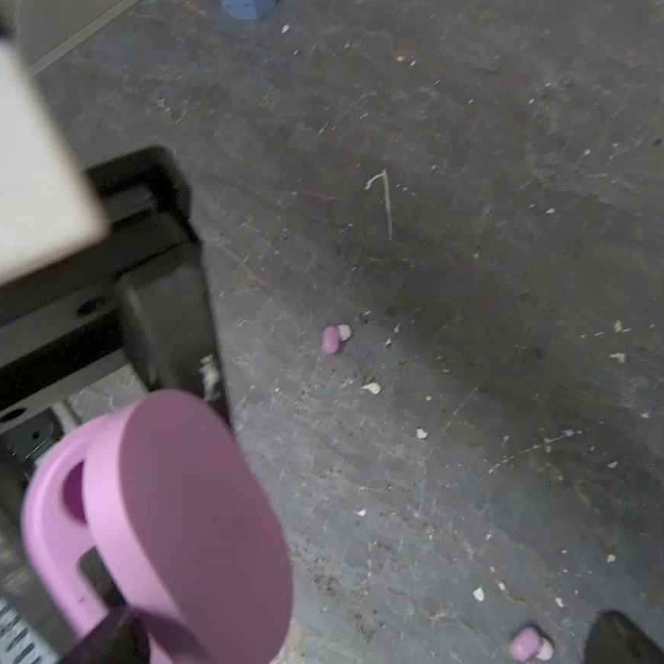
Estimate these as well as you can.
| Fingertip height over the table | 11.8 inches |
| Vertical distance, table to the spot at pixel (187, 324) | 11.3 inches |
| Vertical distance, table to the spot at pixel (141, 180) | 11.6 inches |
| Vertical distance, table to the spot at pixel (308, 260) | 0.0 inches |
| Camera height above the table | 15.9 inches |
